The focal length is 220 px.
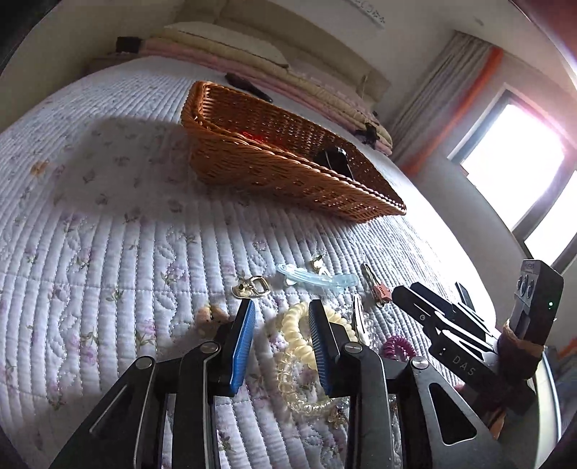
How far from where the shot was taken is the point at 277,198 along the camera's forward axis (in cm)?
22.3

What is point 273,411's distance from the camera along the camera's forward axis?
98mm

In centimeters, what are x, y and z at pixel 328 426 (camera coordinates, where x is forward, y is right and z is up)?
(10.5, 2.8, -11.3)

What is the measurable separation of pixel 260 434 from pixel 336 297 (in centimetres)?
12.7

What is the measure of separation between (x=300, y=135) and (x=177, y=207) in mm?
241

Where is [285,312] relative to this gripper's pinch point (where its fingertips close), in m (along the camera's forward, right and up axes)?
(0.017, 0.001, -0.009)

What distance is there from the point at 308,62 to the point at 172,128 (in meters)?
1.670

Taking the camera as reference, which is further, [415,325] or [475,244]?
[475,244]

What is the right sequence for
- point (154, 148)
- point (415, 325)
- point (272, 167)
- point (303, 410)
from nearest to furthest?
point (303, 410), point (272, 167), point (154, 148), point (415, 325)

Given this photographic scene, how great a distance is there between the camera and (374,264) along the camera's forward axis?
25.2 cm

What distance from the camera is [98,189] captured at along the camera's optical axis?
122 millimetres

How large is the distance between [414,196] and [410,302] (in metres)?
0.957

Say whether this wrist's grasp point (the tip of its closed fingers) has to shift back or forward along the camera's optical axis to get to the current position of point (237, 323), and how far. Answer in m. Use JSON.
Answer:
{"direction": "back", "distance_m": 0.033}

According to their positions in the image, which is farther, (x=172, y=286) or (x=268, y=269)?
(x=268, y=269)

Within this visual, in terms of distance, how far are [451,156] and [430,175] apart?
12.47 inches

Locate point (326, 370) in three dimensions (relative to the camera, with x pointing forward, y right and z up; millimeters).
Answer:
(73, 16, -46)

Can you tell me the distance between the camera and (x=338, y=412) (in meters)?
0.113

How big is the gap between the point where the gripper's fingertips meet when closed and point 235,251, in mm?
55

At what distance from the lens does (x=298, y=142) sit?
32.2 cm

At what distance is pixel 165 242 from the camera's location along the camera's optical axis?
132 mm

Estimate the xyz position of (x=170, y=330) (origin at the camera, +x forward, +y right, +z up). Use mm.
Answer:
(101, -60, -44)

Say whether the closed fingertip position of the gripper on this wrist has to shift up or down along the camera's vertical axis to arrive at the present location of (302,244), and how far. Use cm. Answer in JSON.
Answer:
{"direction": "up", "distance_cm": 3.8}

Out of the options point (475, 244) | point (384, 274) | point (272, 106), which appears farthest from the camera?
point (475, 244)

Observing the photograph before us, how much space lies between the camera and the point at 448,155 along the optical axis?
153.3cm

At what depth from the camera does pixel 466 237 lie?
1390mm

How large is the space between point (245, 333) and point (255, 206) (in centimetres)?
13.5

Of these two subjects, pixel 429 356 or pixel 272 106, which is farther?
pixel 272 106
